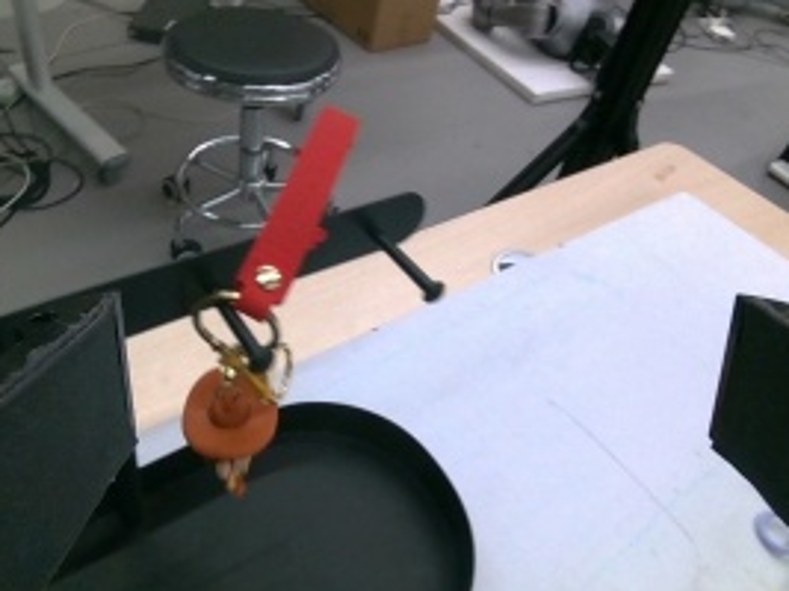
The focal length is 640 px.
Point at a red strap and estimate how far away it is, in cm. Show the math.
Position in the image: (294, 231)
Endpoints: (276, 204), (321, 227)
Size in pixels = √((321 − 276)² + (227 − 204)²) = 51 px
Actual size ≈ 1.7 cm
Distance from the camera = focal length × actual size ÷ size in pixels = 640 × 1.7 ÷ 51 = 21.3 cm
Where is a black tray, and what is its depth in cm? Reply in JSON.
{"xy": [332, 557], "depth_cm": 33.4}
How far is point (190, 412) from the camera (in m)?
0.250
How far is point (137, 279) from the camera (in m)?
0.204
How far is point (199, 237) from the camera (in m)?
1.376
